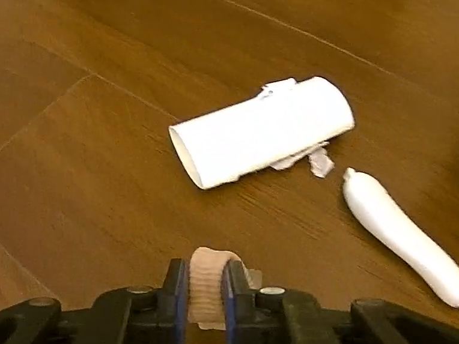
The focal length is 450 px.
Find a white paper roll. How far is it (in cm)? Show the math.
Position in the image: (235, 140)
Edges: (250, 99), (276, 161)
Apparent size = sqrt((276 - 250)^2 + (161 - 99)^2) = 67 px
Actual size: about 4.2 cm
Depth = focal length * actual size / apparent size = 450 * 4.2 / 67 = 28.2 cm
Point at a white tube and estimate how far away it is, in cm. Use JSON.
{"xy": [372, 205], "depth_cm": 25.0}
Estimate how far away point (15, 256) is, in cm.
24.4
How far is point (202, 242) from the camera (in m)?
0.253
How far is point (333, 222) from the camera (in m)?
0.262
